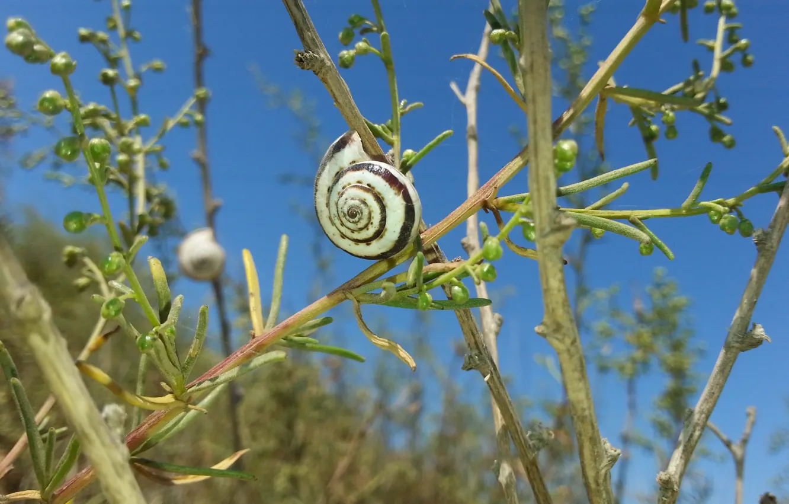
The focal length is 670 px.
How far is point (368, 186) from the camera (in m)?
0.085
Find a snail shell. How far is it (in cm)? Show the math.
Pixel: (365, 202)
Edge pixels: (328, 150), (399, 251)
Size in pixels = √((399 − 328)² + (251 − 150)²) = 123 px
True size ≈ 1.6 cm
Distance = focal length × true size ÷ size in pixels = 670 × 1.6 ÷ 123 = 8.7 cm
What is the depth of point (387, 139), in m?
0.088
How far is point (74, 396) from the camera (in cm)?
5.0
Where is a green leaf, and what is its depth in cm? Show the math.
Pixel: (194, 469)
Edge pixels: (131, 460), (256, 479)
Size in pixels = √((256 − 131)² + (479 − 460)²) = 126 px
True size ≈ 1.5 cm
Distance = focal length × true size ÷ size in pixels = 670 × 1.5 ÷ 126 = 8.0 cm
